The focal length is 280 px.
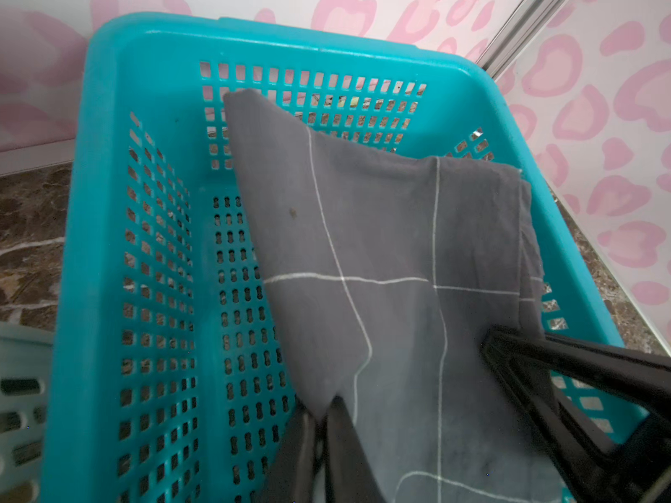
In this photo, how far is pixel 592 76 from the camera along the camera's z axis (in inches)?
15.12

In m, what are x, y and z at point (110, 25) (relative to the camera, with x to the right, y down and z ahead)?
(-0.113, -0.106, 0.135)

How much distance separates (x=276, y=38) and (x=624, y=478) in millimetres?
251

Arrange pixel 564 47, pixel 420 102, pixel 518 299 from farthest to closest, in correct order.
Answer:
pixel 564 47
pixel 420 102
pixel 518 299

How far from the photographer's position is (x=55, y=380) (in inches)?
3.34

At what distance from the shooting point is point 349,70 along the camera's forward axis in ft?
0.632

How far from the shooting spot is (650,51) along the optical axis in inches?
13.36

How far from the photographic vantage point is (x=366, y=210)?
162 millimetres

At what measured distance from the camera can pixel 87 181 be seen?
0.353 feet

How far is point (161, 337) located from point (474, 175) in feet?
0.662

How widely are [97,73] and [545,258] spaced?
0.265 meters

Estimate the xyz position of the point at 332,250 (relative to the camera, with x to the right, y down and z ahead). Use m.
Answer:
(-0.002, 0.000, 0.124)

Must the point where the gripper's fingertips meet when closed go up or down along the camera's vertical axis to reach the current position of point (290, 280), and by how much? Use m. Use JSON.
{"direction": "up", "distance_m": 0.041}

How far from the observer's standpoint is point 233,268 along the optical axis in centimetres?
21.5

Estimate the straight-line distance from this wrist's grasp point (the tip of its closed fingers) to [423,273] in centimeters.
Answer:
9.9

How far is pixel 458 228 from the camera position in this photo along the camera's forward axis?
172mm

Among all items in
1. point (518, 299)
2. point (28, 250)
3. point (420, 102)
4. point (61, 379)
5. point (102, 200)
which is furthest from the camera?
point (420, 102)

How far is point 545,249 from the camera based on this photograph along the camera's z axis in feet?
0.617

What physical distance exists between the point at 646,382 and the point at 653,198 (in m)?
0.407

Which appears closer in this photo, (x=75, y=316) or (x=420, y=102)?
(x=75, y=316)

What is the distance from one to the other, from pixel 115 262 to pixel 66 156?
178mm

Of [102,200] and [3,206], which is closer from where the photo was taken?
[102,200]

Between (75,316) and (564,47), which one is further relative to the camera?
(564,47)

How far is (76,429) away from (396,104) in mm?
261

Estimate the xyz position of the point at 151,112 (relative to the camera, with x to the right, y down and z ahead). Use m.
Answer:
(-0.107, -0.076, 0.157)

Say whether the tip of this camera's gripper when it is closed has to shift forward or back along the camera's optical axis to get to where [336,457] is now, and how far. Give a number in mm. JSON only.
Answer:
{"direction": "back", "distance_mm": 29}

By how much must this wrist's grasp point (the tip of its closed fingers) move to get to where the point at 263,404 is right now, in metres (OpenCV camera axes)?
(-0.044, 0.047, 0.094)
